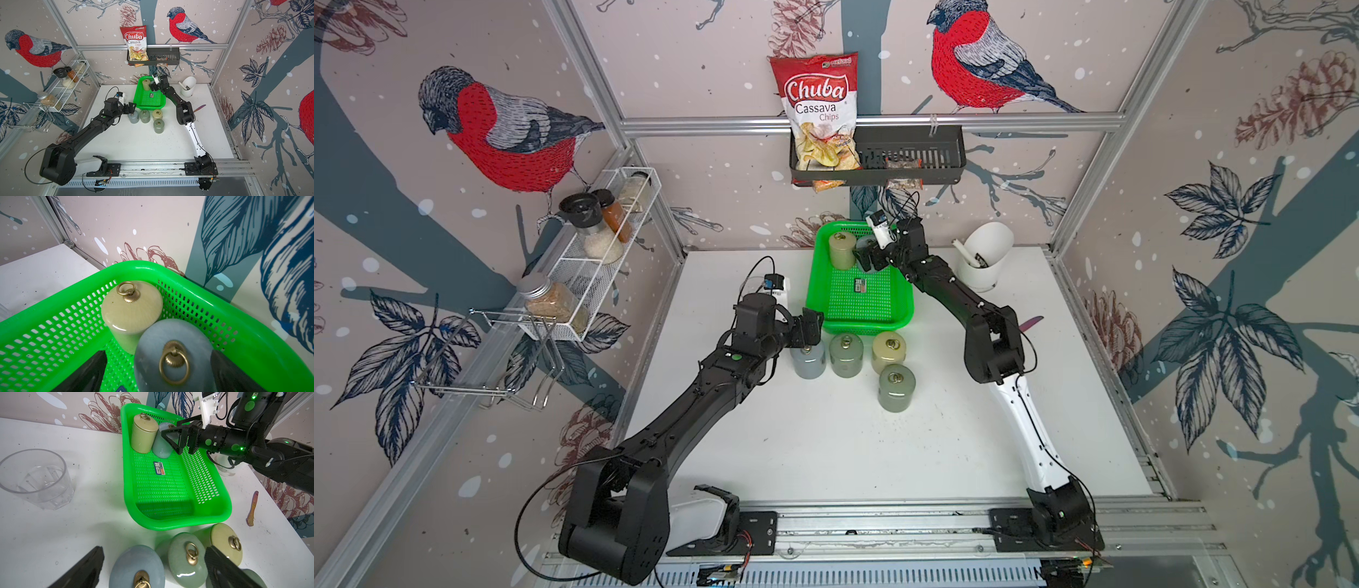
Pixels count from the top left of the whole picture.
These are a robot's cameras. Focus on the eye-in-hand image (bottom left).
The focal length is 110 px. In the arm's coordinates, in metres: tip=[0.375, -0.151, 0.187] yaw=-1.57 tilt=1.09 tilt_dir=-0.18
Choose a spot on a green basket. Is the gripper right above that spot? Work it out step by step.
Green basket: pixel (178, 526)
Going straight down, the gripper lands at: (136, 556)
Gap right in the image ≈ 0.072 m
Gap up in the image ≈ 0.046 m
Image right, in the arm's axes = (cos(yaw), sin(yaw)) = (cos(-1.57), sin(-1.57)) = (0.001, -1.000)
Image up, in the arm's axes = (-sin(yaw), cos(yaw)) = (1.000, 0.001)
Move = gap right * image right + gap up * image up = 0.072 * (0.001, -1.000) + 0.046 * (1.000, 0.001) = (0.046, -0.072) m
Target = tip + move = (0.375, -0.151) + (0.046, -0.072) = (0.421, -0.223) m
Distance to move = sqrt(0.046^2 + (-0.072)^2) = 0.085 m
Lined up (within 0.02 m)? 0.085 >= 0.02, so no
